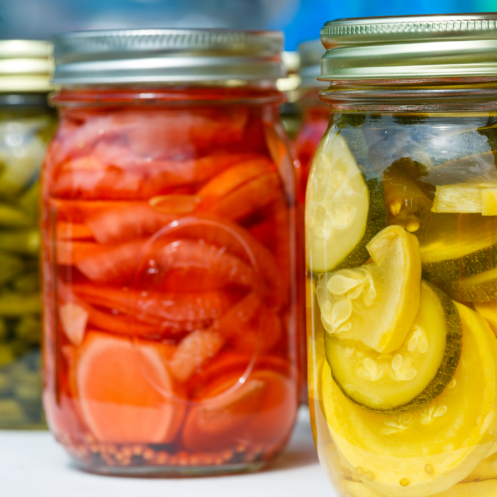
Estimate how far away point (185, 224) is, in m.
0.520
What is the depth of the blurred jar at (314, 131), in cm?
58.7
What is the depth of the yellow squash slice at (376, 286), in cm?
45.7
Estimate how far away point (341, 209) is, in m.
0.469
